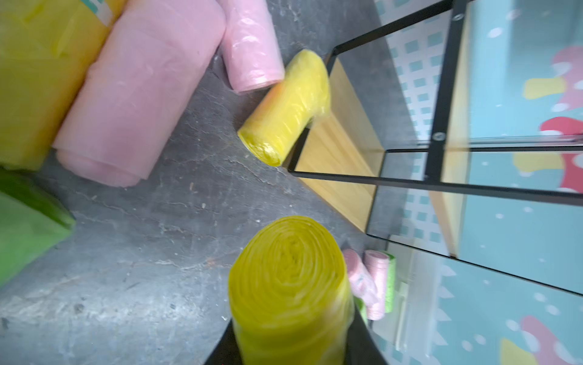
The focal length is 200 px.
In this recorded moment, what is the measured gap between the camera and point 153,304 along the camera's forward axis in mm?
175

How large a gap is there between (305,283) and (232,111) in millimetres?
194

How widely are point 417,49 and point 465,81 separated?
0.39 meters

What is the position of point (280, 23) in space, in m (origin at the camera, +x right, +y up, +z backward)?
(-0.017, 0.181, -0.257)

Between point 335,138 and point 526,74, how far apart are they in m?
0.55

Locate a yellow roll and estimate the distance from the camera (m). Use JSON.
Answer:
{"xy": [289, 285], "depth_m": 0.065}

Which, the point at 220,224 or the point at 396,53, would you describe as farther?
the point at 396,53

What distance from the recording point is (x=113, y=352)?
15.7 cm

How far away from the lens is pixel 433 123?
0.17 metres

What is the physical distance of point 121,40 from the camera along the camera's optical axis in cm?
11.8

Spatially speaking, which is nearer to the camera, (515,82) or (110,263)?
(110,263)

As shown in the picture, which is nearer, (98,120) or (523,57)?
(98,120)

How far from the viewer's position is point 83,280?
0.468ft

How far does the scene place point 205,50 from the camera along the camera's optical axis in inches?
6.05

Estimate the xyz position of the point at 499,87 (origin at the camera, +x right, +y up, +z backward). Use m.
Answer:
(0.552, 0.224, -0.545)

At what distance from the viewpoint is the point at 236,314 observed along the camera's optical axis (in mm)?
61

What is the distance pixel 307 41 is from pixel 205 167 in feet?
0.74

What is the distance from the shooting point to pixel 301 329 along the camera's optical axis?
0.06 meters
